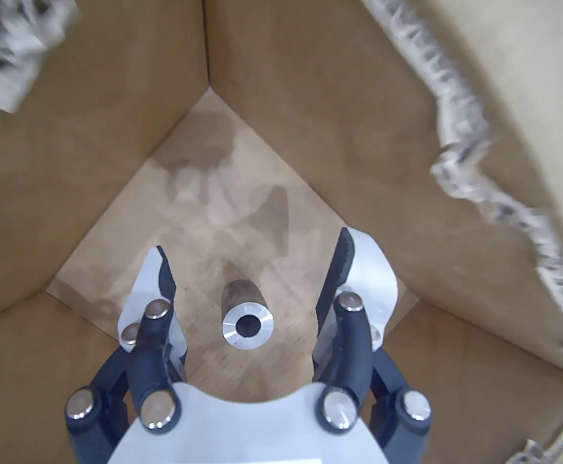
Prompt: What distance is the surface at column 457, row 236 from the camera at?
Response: Around 12.7 centimetres.

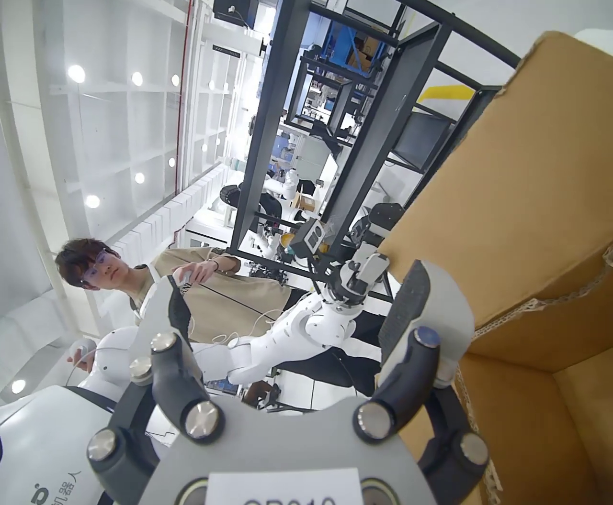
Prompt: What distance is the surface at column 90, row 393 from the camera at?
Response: Around 35.1 centimetres.

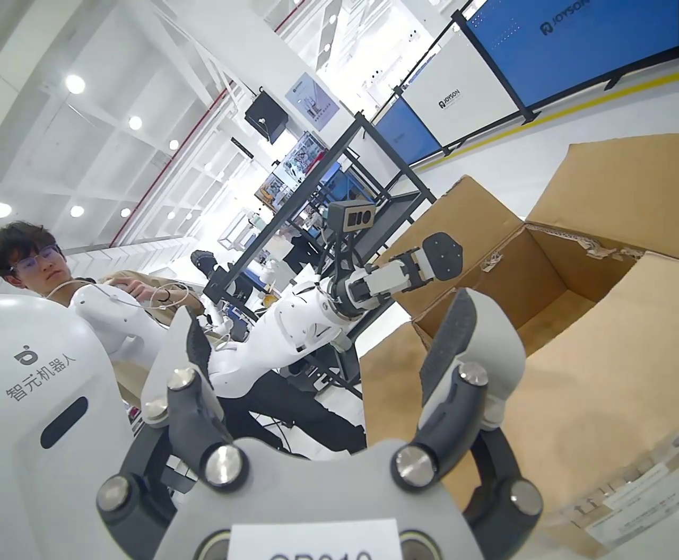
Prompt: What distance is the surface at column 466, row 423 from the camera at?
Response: Around 6.6 centimetres.

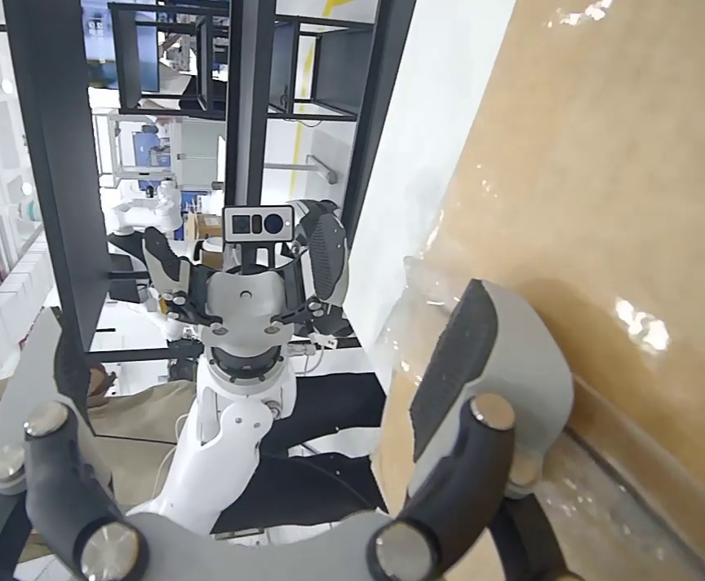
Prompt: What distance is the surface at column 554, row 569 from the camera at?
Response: Around 7.6 centimetres.

